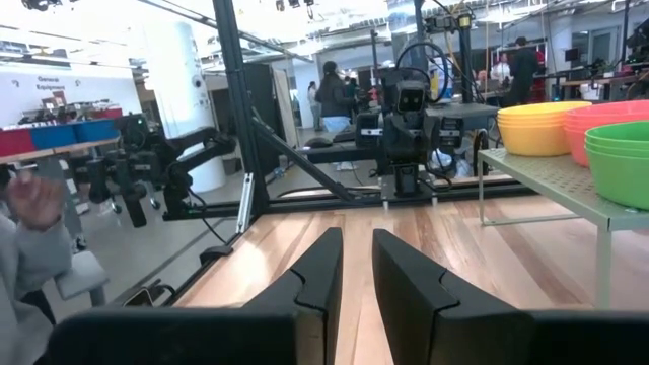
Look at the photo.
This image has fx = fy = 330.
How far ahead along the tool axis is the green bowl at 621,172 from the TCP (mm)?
Still 156 millimeters.

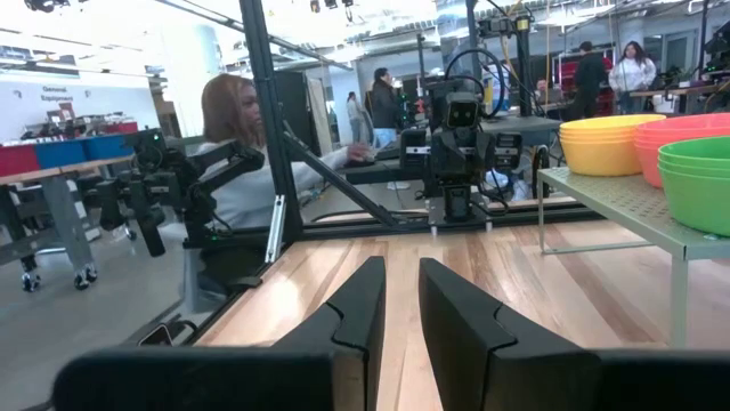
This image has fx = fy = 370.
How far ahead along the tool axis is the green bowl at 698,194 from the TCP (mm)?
Still 156 millimeters.

